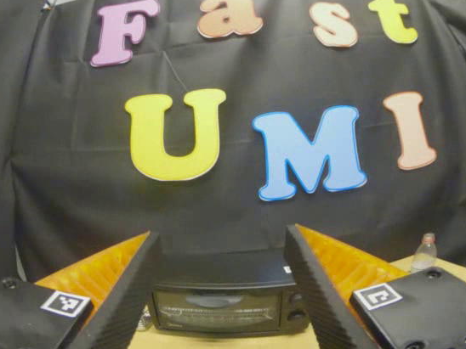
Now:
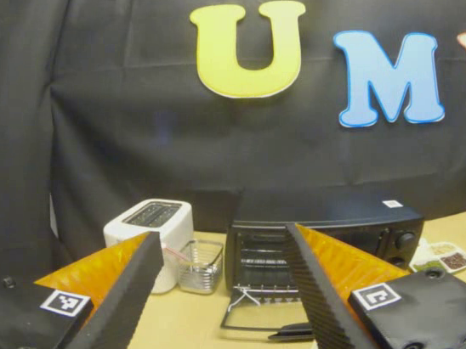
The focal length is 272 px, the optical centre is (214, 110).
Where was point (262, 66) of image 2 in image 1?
[186, 153]
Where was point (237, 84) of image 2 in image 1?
[165, 169]
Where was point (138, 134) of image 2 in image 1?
[85, 207]
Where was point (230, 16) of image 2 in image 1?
[159, 106]
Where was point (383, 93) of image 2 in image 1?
[301, 168]
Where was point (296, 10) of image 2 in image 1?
[217, 98]
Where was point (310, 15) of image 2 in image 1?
[232, 101]
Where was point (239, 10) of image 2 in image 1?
[166, 100]
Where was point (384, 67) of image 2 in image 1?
[302, 144]
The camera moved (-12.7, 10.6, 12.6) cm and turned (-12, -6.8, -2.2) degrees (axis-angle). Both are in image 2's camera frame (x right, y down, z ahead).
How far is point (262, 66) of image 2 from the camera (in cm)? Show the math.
In image 1: (186, 153)
Lens distortion: too large to triangulate
Estimated depth ~ 78.3 cm
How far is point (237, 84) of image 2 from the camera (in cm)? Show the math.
In image 1: (165, 169)
Lens distortion: too large to triangulate
Estimated depth ~ 77.3 cm
